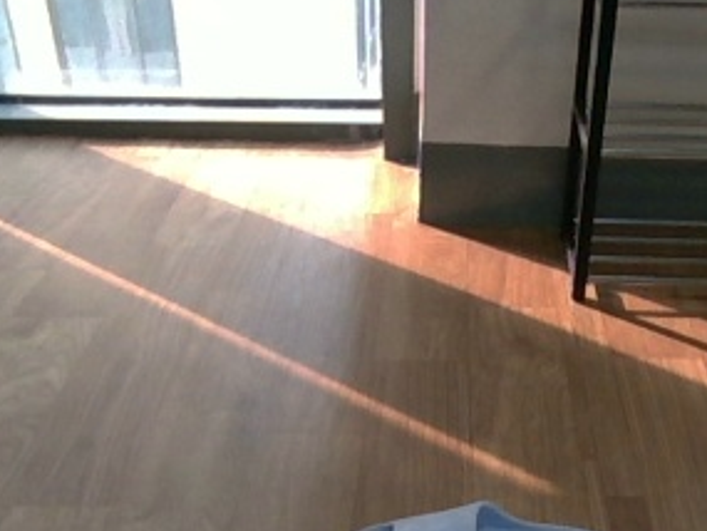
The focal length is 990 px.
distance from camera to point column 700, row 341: 1.110 metres.
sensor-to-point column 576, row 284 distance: 1.217 metres.
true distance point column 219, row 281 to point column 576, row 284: 0.451 metres.
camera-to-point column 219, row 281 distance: 1.292 metres.
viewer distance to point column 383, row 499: 0.865 metres.
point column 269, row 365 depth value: 1.092 metres.
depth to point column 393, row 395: 1.025 metres.
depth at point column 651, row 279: 1.250 metres.
